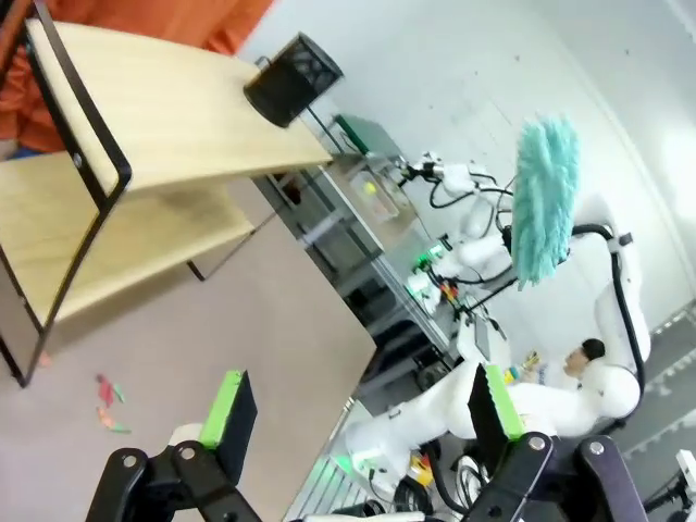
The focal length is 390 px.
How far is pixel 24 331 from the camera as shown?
37.3cm

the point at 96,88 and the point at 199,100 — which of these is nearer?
the point at 96,88

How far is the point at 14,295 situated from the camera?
38.1cm

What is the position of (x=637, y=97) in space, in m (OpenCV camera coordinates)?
(2.192, -1.428, 2.254)

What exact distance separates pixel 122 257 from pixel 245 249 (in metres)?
0.507

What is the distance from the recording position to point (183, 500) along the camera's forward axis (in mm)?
90

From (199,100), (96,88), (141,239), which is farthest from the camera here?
(141,239)

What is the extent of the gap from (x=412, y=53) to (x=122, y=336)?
11.756ft

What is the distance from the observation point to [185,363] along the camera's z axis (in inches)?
22.70

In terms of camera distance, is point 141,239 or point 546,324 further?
point 546,324

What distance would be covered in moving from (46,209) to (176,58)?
8.78 inches

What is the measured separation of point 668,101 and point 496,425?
3.259 m

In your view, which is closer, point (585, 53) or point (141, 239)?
point (141, 239)

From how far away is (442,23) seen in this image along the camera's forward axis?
3012 mm

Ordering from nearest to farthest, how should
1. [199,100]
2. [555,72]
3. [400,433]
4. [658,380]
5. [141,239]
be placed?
[199,100] → [141,239] → [400,433] → [658,380] → [555,72]

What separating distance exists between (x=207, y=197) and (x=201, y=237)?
9.7 centimetres

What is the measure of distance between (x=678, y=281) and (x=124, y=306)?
11.669 feet

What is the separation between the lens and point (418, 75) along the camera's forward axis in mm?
3272

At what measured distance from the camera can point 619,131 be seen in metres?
2.570

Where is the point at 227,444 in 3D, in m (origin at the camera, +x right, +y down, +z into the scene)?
(-0.038, 0.049, 0.106)

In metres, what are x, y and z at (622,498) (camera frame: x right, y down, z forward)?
(0.066, 0.054, 0.070)

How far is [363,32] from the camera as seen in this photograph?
10.093 ft

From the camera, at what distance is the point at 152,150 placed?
255mm
